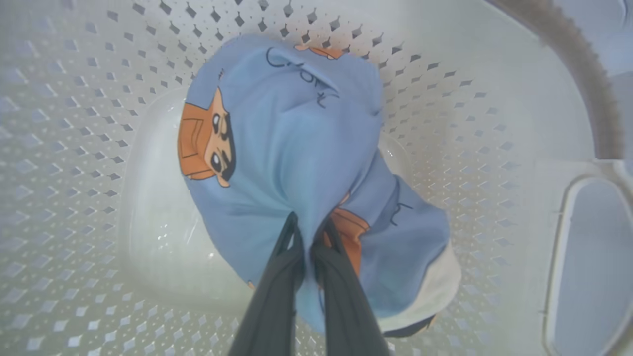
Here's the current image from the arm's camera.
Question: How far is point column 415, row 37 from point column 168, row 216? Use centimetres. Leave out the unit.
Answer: 23

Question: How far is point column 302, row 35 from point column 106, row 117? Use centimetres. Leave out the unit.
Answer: 15

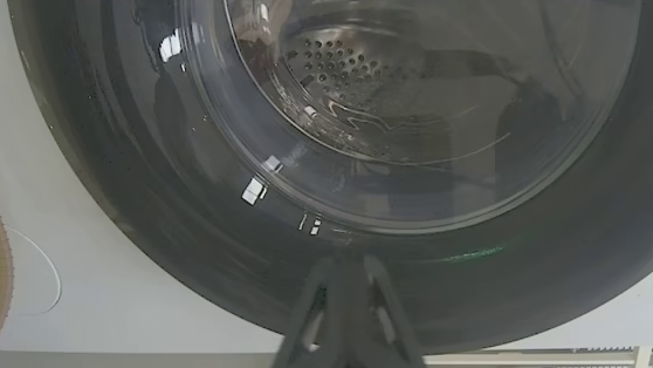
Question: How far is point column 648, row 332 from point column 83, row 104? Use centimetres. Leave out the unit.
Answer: 49

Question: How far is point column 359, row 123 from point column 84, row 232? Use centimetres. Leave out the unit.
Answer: 26

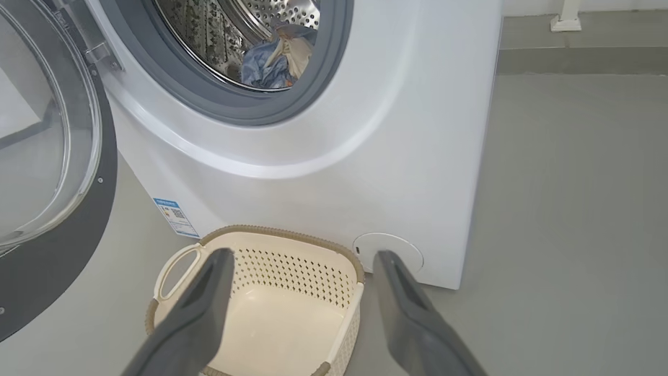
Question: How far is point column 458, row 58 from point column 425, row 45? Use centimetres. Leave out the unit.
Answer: 3

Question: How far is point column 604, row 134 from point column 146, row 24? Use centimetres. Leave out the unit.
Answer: 93

